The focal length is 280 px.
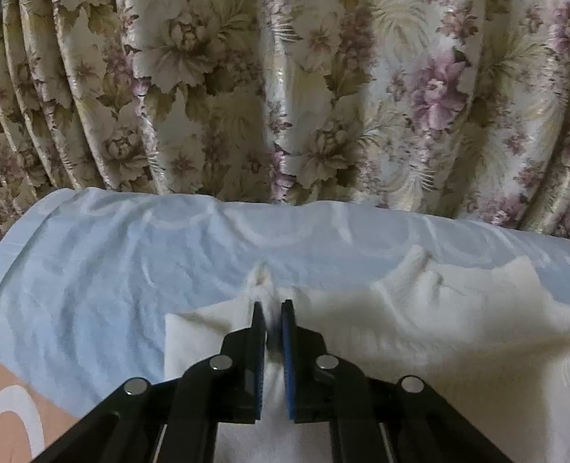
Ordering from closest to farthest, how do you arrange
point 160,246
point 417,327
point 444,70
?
1. point 417,327
2. point 160,246
3. point 444,70

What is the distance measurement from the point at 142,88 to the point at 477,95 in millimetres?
543

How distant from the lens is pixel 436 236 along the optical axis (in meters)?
0.247

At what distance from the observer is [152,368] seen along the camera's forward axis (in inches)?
6.09

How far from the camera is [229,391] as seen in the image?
7.0cm

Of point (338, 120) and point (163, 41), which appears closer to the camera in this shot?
point (163, 41)

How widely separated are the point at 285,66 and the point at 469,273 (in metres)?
0.344

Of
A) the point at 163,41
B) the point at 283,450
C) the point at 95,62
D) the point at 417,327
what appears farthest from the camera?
the point at 95,62

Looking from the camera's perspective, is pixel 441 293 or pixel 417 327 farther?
pixel 441 293

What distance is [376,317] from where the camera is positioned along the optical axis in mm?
180

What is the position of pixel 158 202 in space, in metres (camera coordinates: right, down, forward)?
(-0.136, -0.031, 0.276)

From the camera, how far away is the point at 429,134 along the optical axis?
0.340m

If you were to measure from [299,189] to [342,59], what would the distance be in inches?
9.58

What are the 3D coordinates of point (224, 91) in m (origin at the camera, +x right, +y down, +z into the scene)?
(-0.103, -0.245, 0.431)

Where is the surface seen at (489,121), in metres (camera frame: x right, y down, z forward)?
(0.374, -0.199, 0.370)

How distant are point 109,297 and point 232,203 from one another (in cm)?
15.3

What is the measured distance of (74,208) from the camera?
10.38 inches

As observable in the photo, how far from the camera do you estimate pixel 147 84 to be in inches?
12.68

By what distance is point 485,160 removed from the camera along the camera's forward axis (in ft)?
1.350

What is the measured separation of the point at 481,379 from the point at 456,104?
0.327 m

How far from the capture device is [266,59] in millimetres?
370

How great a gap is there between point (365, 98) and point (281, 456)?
486 mm

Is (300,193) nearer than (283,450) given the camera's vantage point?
No
